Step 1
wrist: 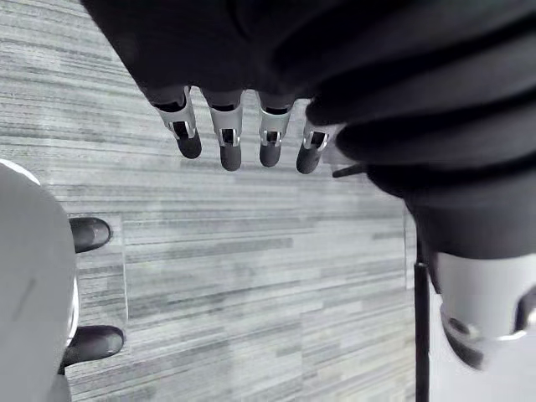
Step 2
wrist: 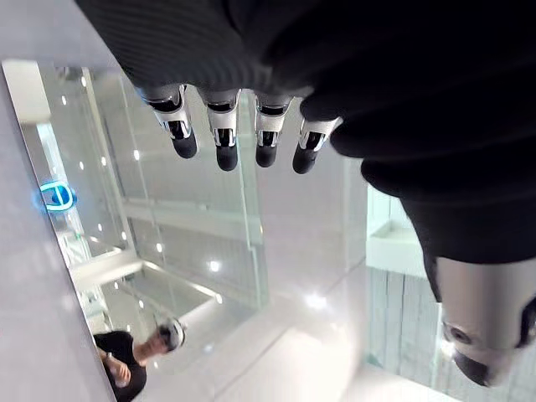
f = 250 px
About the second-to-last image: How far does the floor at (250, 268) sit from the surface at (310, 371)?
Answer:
Approximately 39.2 cm
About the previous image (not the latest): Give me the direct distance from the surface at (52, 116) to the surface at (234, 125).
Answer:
Approximately 54.9 cm
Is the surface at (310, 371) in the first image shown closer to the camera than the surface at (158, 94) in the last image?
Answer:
Nope
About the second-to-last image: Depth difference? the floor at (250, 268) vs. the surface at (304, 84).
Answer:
Approximately 61.6 cm
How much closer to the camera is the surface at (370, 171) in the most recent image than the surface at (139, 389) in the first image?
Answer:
48.2 cm
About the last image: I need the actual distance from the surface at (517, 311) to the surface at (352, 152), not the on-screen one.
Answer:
Approximately 6.3 cm
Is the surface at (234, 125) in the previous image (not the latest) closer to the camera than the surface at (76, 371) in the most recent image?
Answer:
Yep
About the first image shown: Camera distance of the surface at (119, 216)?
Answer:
Approximately 53.8 cm
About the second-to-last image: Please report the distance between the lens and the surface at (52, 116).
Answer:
Approximately 48.2 cm
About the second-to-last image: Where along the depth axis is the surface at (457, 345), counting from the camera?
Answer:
Approximately 13.2 cm
